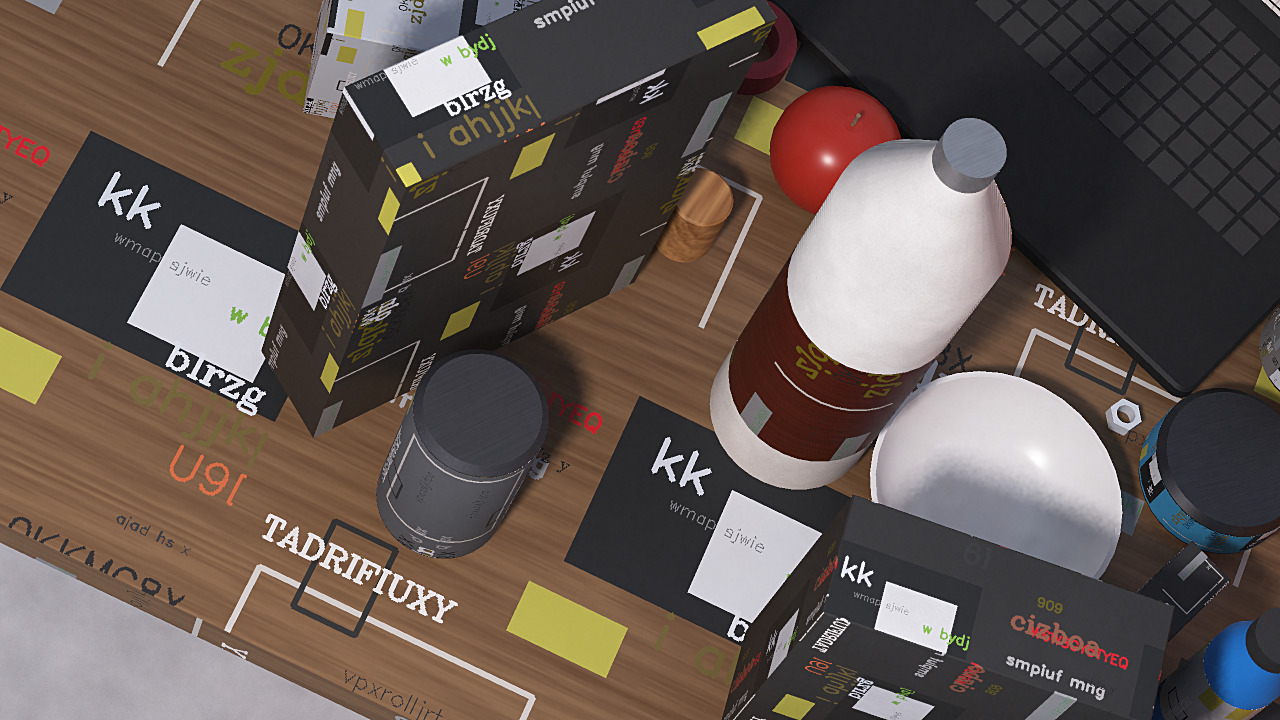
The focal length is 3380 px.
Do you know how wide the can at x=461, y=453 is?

~6 centimetres

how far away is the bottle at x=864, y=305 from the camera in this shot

~157 centimetres

